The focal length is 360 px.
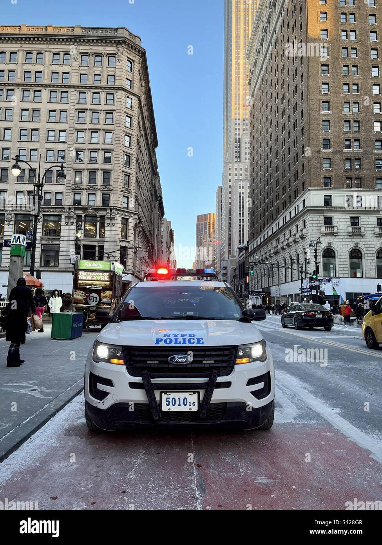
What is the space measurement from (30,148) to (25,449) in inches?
1985

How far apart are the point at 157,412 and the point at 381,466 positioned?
2.08m

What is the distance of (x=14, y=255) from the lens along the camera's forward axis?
590 inches

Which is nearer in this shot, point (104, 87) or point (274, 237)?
point (104, 87)

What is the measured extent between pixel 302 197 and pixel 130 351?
52421mm

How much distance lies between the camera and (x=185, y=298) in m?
5.20

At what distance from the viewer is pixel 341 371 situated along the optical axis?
802cm

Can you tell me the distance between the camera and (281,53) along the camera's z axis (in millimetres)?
65188

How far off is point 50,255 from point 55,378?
42707 millimetres

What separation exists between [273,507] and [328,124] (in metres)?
56.0

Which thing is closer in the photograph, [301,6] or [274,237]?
[301,6]

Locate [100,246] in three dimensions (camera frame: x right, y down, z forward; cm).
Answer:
(-1177, -335, 4722)

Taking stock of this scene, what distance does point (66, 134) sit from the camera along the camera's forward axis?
47469 mm

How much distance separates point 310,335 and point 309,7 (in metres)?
54.1

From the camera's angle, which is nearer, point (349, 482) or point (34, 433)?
point (349, 482)

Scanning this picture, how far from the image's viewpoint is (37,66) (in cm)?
4816

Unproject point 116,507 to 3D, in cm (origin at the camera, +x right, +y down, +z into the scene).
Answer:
(-54, 168, 259)

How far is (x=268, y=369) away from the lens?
377cm

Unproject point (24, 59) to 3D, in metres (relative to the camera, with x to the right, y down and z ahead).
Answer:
(-22.23, -28.42, 48.16)

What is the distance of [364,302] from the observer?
32062 millimetres
